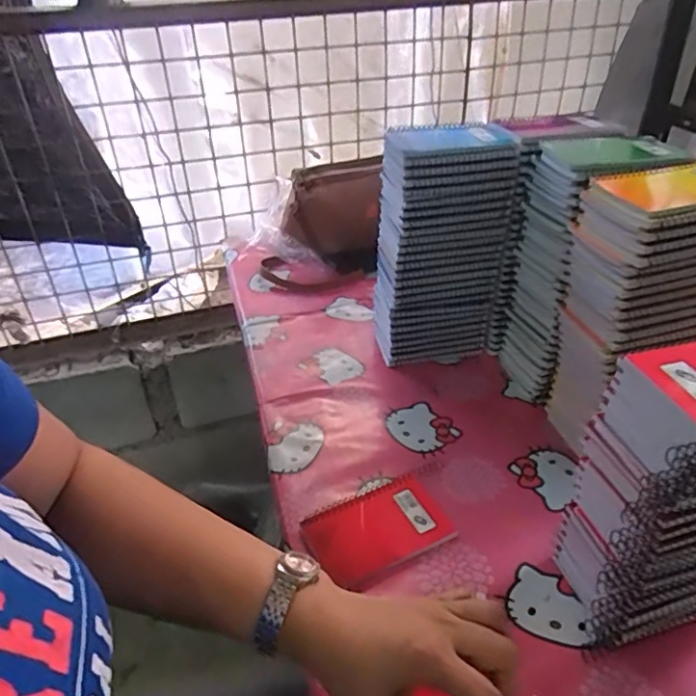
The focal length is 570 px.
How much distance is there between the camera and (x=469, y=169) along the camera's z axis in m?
0.625

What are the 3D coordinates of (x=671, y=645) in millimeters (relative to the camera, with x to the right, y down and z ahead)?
(258, 238, 457)

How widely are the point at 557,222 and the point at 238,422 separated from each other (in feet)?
2.882

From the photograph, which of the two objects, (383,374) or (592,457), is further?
(383,374)

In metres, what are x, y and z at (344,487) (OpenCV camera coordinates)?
(-0.004, 0.146, 0.600)

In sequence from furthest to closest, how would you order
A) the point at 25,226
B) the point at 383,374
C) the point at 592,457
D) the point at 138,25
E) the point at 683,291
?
the point at 25,226 > the point at 138,25 > the point at 383,374 > the point at 683,291 > the point at 592,457

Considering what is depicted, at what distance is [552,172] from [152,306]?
2.778 ft

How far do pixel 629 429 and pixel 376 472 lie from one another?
0.286 m

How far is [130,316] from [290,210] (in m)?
0.428

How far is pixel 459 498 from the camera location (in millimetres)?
586

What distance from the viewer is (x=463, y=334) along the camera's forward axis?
759 mm

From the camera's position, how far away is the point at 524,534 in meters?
0.548

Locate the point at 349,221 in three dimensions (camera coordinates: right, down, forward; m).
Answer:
(0.003, -0.225, 1.016)

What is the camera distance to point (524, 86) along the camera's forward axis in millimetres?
1150

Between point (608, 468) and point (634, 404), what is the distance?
63 millimetres

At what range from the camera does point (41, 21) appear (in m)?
0.840

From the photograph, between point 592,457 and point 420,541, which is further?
point 420,541

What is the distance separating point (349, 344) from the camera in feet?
2.666

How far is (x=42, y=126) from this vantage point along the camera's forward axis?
3.083 feet

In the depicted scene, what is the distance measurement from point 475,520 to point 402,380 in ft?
0.757

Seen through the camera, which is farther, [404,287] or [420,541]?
[404,287]

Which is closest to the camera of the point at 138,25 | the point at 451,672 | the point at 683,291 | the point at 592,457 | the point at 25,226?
the point at 451,672

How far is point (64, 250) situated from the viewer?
1029 mm
